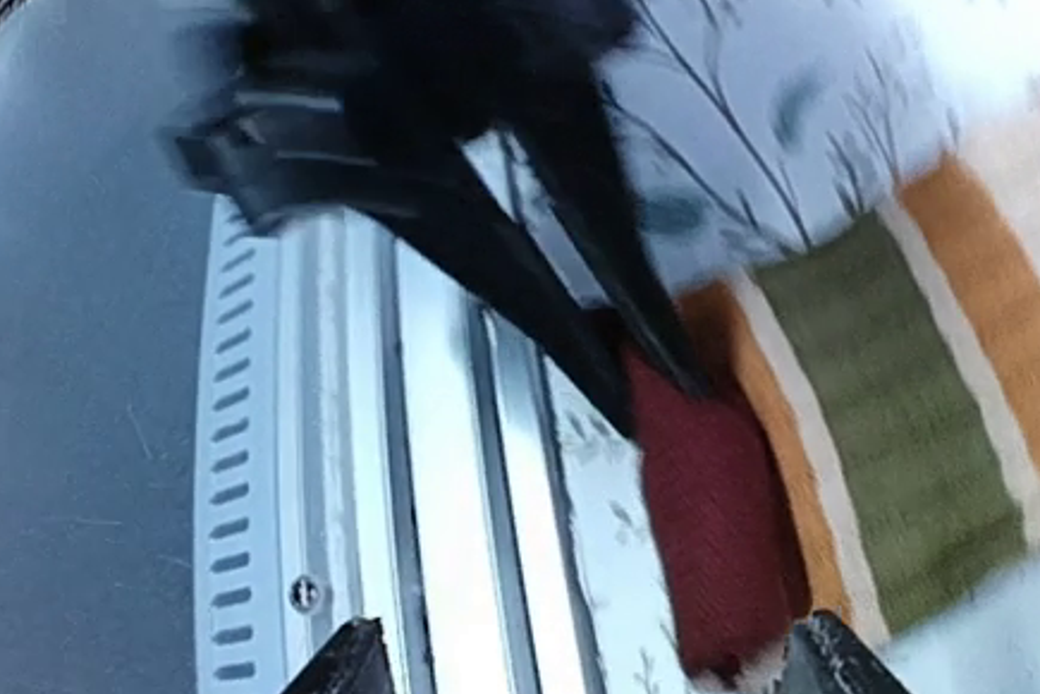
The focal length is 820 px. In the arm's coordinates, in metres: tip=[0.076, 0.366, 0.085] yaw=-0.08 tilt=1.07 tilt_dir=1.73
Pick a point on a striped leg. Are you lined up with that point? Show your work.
Striped leg: at (933, 386)
Spot straight below the gripper: (699, 665)
Gap right in the image ≈ 0.049 m
Gap up in the image ≈ 0.047 m
Image right, in the arm's axes = (cos(yaw), sin(yaw)) = (cos(-0.08), sin(-0.08)) = (0.997, -0.080)
Image up, in the arm's axes = (-sin(yaw), cos(yaw)) = (0.080, 0.997)
Move = gap right × image right + gap up × image up = 0.049 × (0.997, -0.080) + 0.047 × (0.080, 0.997) = (0.053, 0.043) m
Goal = tip + move = (0.076, 0.366) + (0.053, 0.043) = (0.129, 0.409) m
Distance to move = √(0.053² + 0.043²) = 0.068 m
Lined up (within 0.02 m)? 0.068 ≥ 0.02, so no
